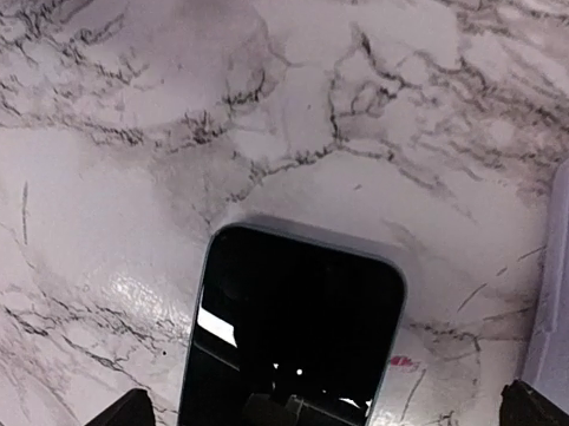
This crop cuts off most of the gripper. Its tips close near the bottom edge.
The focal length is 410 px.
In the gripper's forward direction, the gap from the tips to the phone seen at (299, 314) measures 46 mm.
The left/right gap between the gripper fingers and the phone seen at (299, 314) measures 9 mm left.
